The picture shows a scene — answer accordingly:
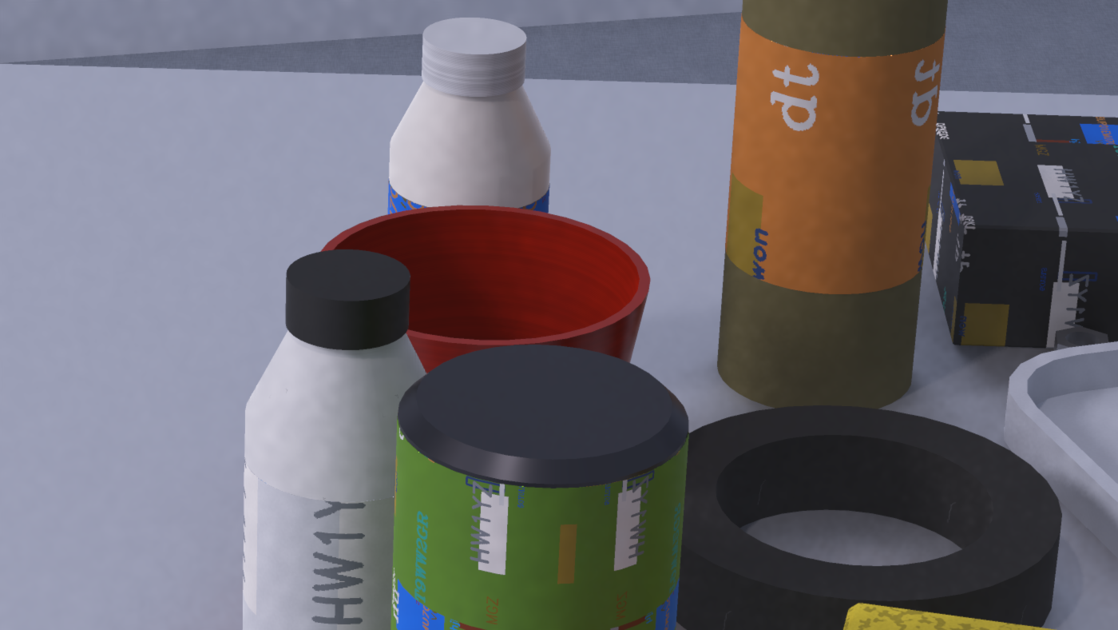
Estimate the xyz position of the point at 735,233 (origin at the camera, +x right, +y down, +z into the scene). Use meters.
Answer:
(0.053, -0.024, 1.099)

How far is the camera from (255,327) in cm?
114.1

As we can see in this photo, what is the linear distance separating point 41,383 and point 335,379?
23.9cm

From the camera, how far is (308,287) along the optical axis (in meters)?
0.881

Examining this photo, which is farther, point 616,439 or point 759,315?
point 759,315

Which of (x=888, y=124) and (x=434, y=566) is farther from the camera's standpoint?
(x=888, y=124)

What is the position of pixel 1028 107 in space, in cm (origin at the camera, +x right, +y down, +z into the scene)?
(17.1, -7.5, 133.8)

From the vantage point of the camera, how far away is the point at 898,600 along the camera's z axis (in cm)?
95.4

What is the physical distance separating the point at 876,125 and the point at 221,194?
0.266m

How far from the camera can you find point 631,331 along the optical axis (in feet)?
3.239

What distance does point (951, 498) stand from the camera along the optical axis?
1030mm

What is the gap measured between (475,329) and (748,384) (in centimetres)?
10.4

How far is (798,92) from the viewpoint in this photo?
1063 millimetres

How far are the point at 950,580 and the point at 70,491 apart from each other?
252 millimetres

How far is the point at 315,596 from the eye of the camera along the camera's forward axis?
0.899 meters

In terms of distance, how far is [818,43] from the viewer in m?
1.055

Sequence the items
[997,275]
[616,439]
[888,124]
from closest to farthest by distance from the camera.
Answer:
[616,439]
[888,124]
[997,275]

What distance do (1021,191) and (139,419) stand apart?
29.0cm

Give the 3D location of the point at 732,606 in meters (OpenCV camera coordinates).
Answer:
(0.046, 0.077, 0.967)

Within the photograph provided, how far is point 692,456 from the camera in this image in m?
1.022

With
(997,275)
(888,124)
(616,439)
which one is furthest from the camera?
(997,275)

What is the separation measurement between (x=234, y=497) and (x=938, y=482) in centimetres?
19.9
